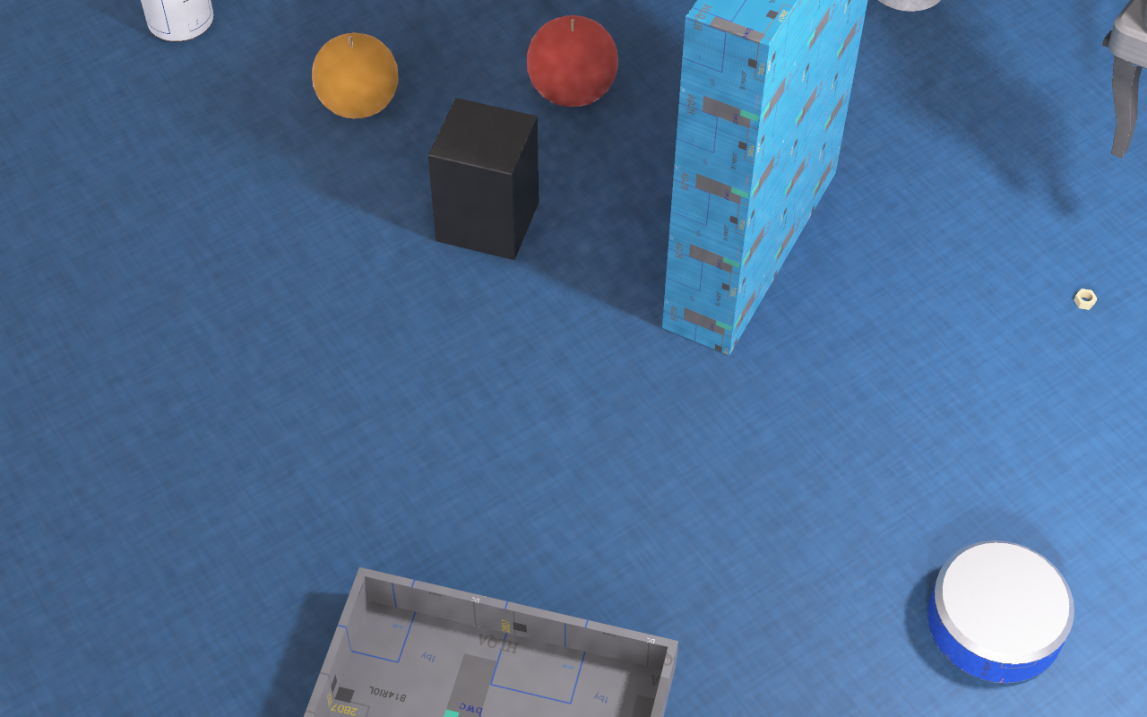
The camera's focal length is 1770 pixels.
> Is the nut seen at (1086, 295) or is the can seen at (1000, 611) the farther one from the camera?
the nut
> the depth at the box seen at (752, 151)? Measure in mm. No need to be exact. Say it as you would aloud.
one thousand sixty-two millimetres
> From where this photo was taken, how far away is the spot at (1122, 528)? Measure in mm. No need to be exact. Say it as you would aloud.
one thousand one hundred fifty-one millimetres
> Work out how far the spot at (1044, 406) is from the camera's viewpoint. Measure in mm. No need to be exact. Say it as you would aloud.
one thousand two hundred seven millimetres
